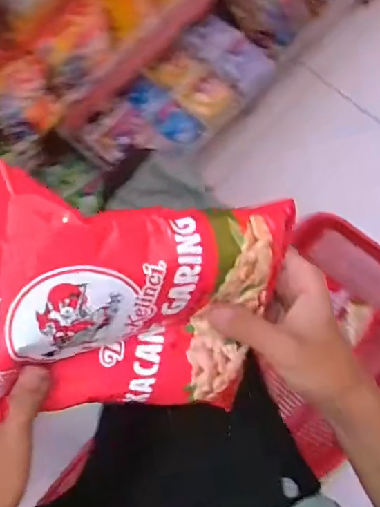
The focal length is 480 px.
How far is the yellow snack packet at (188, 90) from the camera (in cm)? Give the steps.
Opposite edges: (163, 56), (232, 118)
Actual size ≈ 17.9 cm
Apparent size = √((232 − 163)² + (118 − 56)²) = 93 px
Distance = focal length × actual size / apparent size = 480 × 17.9 / 93 = 92.4 cm
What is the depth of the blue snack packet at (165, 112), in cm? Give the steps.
Opposite edges: (132, 84), (196, 142)
Actual size ≈ 16.0 cm
Apparent size = √((196 − 132)² + (142 − 84)²) = 86 px
Distance = focal length × actual size / apparent size = 480 × 16.0 / 86 = 89.3 cm
